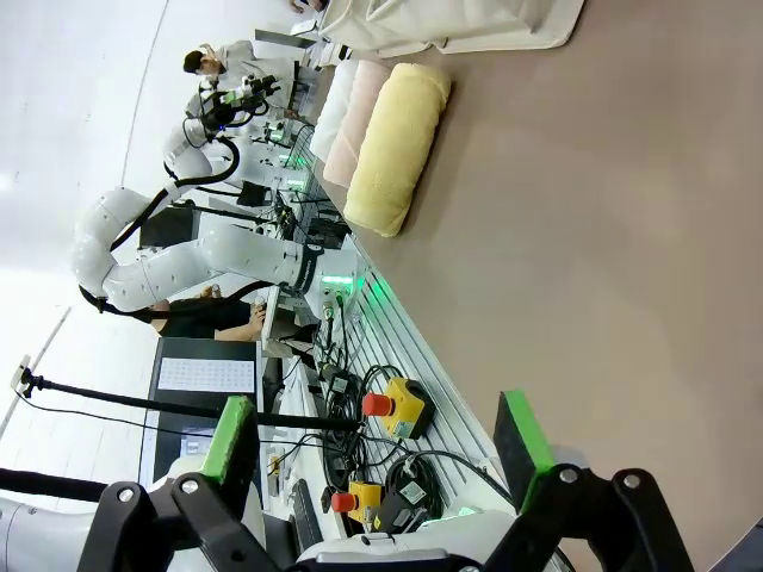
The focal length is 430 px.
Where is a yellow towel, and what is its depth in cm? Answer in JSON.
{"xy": [414, 94], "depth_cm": 46.4}
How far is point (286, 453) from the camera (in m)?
1.295
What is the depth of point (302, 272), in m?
1.051
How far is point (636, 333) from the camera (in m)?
0.225
